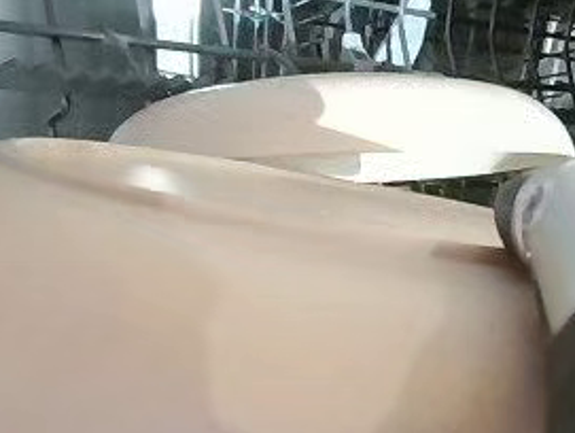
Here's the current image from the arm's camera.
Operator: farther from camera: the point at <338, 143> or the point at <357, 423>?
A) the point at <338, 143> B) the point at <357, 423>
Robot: A
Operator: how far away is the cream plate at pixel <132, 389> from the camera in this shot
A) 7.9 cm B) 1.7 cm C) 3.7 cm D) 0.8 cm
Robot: A
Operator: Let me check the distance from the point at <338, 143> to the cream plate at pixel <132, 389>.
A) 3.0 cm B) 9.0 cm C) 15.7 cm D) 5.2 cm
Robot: C
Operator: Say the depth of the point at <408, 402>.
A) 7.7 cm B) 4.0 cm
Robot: A
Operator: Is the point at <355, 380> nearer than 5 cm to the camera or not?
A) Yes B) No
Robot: B
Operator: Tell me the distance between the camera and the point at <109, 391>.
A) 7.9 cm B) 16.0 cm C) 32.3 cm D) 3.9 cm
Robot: A
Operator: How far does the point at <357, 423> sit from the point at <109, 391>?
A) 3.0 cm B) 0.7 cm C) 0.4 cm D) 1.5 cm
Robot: A
